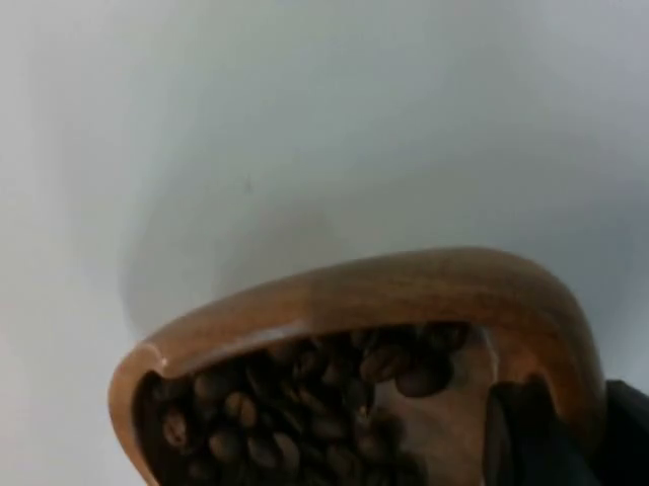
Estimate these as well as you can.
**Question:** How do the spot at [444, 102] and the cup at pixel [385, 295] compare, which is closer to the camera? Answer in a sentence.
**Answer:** Between the spot at [444, 102] and the cup at pixel [385, 295], the one closer to the camera is the cup at pixel [385, 295].

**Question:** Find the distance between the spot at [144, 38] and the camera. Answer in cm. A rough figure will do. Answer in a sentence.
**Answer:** The spot at [144, 38] appears at a camera distance of 15 centimeters.

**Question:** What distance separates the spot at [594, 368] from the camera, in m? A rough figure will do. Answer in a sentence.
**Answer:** The camera sees the spot at [594, 368] at a depth of 0.10 meters.

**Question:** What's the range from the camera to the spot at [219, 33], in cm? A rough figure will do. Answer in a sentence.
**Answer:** In this image, the depth of the spot at [219, 33] is roughly 15 centimeters.

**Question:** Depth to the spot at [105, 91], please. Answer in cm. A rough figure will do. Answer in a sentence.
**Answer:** The spot at [105, 91] is at a depth of 15 centimeters.

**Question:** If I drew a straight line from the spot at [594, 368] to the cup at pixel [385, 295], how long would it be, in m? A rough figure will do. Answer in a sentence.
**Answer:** distance from the spot at [594, 368] to the cup at pixel [385, 295] is roughly 0.04 meters

